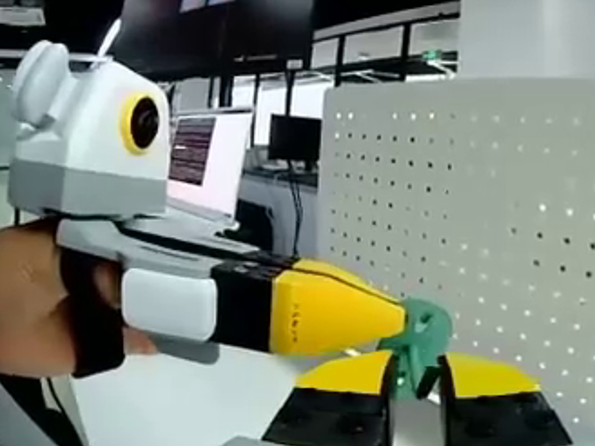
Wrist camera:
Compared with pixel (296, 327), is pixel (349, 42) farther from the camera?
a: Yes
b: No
a

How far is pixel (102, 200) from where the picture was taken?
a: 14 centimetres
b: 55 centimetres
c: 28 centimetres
a

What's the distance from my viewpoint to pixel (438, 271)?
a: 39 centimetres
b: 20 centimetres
a

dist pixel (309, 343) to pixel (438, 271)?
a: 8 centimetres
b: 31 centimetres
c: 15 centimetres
b

